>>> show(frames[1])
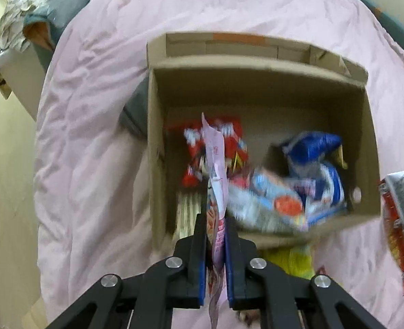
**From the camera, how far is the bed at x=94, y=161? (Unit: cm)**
~29.8 centimetres

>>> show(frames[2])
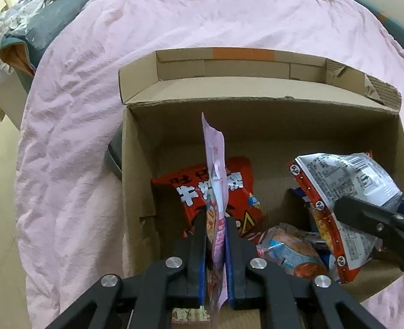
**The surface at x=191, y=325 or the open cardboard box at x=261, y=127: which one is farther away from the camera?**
The open cardboard box at x=261, y=127

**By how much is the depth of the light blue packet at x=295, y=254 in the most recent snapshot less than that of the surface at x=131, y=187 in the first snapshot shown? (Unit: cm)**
12.8 centimetres

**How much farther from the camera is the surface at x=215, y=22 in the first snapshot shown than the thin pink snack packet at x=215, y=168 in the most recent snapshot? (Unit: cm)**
39.8 centimetres

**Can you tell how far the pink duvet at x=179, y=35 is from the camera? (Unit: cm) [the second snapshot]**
~45.1 centimetres

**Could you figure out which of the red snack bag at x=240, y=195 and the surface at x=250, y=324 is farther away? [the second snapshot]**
The red snack bag at x=240, y=195

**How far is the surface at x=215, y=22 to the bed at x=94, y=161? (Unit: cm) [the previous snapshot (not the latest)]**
~49.9 centimetres

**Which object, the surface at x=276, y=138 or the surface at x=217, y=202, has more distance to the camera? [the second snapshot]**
The surface at x=276, y=138

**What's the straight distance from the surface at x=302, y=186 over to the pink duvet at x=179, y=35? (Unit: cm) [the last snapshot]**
~47.8 centimetres

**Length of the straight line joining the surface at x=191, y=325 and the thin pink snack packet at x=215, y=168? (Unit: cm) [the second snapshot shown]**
~13.3 centimetres

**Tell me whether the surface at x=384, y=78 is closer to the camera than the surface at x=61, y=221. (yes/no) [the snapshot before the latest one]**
No

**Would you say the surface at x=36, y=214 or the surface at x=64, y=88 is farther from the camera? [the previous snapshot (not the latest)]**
The surface at x=64, y=88

